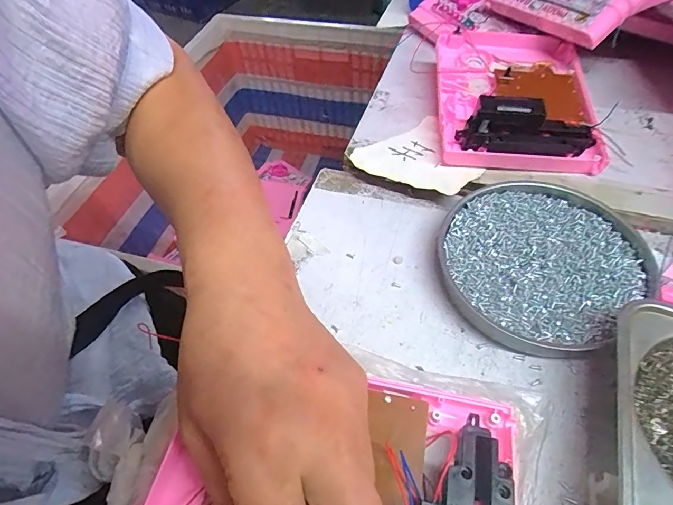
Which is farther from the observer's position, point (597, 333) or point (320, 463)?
point (597, 333)

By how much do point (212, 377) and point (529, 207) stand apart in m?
0.27

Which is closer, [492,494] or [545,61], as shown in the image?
[492,494]

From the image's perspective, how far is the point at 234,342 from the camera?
161 mm

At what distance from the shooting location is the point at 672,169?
32.9cm

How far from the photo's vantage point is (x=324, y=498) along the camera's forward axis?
0.460ft

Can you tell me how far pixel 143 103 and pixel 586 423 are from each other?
13.47 inches

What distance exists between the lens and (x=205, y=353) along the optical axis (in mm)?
161

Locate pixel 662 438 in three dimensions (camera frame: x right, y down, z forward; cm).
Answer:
(15.9, 9.1, 19.7)

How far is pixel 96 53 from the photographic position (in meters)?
0.22

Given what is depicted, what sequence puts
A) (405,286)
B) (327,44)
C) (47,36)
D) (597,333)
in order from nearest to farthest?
(47,36), (597,333), (405,286), (327,44)

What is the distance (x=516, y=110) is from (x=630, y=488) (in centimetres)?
25.6

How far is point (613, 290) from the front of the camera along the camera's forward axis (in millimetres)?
265

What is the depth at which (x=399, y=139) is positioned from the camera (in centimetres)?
36.6

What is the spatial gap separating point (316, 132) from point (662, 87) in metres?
1.01

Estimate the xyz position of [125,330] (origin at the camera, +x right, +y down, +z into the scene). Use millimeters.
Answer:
(-184, 68, 353)

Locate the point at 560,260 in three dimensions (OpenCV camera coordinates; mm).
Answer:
(159, 6, 287)

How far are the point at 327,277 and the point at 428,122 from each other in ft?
0.59

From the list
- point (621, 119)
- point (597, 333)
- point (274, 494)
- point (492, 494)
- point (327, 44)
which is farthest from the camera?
point (327, 44)

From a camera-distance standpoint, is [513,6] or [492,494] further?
[513,6]

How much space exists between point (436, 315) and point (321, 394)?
146 mm

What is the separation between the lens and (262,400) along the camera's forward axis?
0.475 ft

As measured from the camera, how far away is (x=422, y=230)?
0.33 meters
